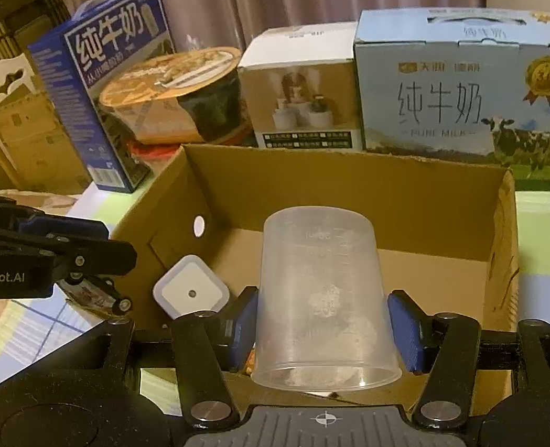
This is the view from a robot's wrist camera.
Q: Which is at less depth: the point at (227,8) or the point at (93,350)? Use a full sentence.
A: Of the point at (227,8) and the point at (93,350), nearest the camera position is the point at (93,350).
Q: Given the point at (495,56) and the point at (120,115), return the one farther from the camera. Use a full sentence.
A: Checking the point at (495,56) against the point at (120,115), the farther from the camera turns out to be the point at (120,115).
Q: camera to the point at (322,25) distance pls
Measure in inches. A rough figure will do. Use a full sentence.
A: From the viewpoint of this photo, the point at (322,25) is 18in away.
Q: What distance separates the point at (62,101) from the camera, in inches? A rough figure will do. Use a full sentence.
A: The distance between the lens and the point at (62,101) is 20in.
